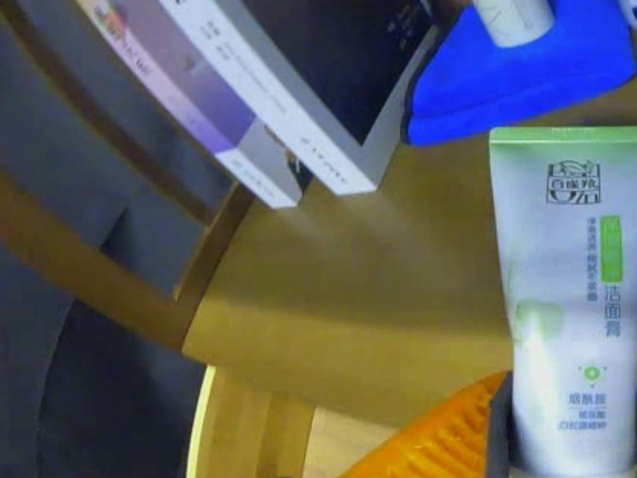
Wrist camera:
Tell me how far into the scene point column 330, row 443 sits, measured from the camera. Tell me briefly.
37.1 cm from the camera.
Distance of point column 422, row 391 from the lens? Answer in a sentence.
It's about 19.9 cm away.
Find the distance between point column 422, row 391 and point column 483, row 145. Tell me briefly.
15.2 cm or so.
In this image, which is closer: point column 565, row 0 or point column 582, row 150? Answer in a sentence.
That would be point column 582, row 150.
What depth does the camera see point column 483, row 145 at? Answer in a sentence.
The camera is 25.7 cm from point column 483, row 145.
At what distance from the camera does point column 260, row 35 appear? Answer in a sentence.
I'd estimate 23.9 cm.
How far does the camera sit from point column 426, row 89? Tell me briefly.
Looks like 27.8 cm.
Kindly provide the distance between point column 582, row 150 and point column 426, row 89. Tell me briefly.
Approximately 20.0 cm.
